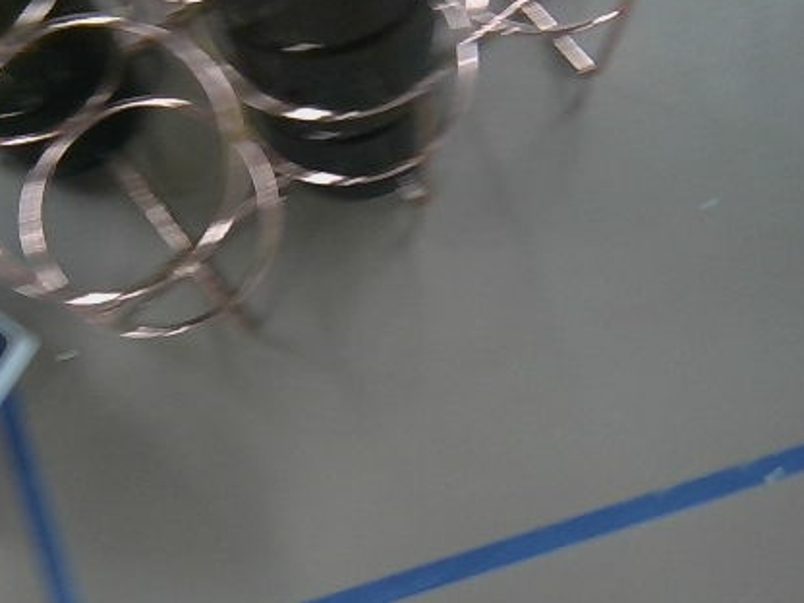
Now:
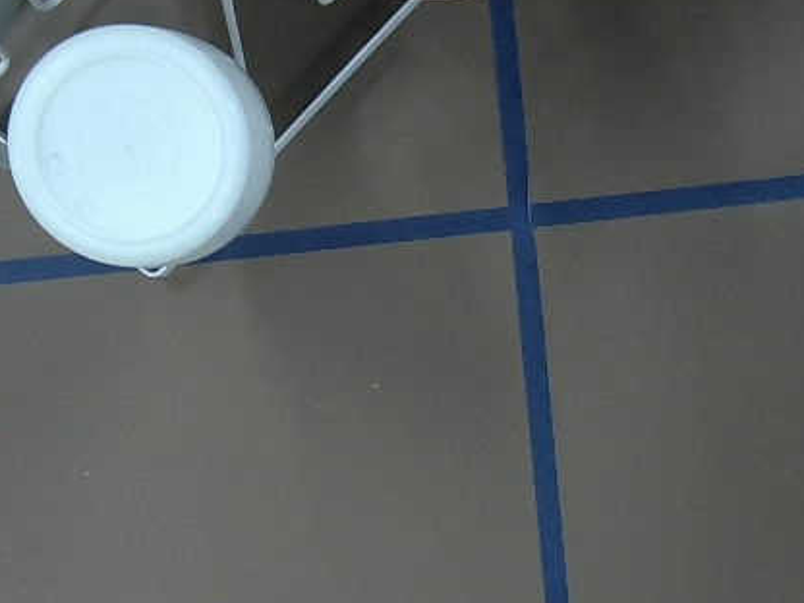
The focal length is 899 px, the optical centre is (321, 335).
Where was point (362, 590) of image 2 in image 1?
out of view
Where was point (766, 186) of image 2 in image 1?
[332, 601]
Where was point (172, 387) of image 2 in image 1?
out of view
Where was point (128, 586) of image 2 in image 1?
out of view
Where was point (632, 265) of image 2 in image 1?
out of view
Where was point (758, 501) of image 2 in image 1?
out of view
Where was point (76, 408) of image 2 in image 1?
out of view
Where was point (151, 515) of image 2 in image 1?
out of view
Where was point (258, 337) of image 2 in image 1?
out of view
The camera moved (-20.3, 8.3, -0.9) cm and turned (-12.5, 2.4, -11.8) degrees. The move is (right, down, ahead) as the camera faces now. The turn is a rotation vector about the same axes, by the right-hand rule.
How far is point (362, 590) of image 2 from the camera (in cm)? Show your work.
Same point in image 1: out of view, so can't triangulate
Depth by eye ≈ 37.2 cm
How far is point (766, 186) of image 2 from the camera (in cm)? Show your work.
Same point in image 1: (332, 601)
Lens distortion: small
Corrected for the turn = (332, 601) rotated by (12.5, -2.4, 11.8) degrees = (262, 392)
Parallax in x = 262 − 766 = -504 px
Pixels from centre = 262 − 321 = -59 px
Depth = (focal length × move right − pixels from centre × move ahead) ÷ parallax = (899 × (-20.3) − (-59) × (-0.9)) ÷ (-504) = (-18249.7 − 53.1) ÷ (-504) = -18302.8 ÷ (-504) = 36.3 cm
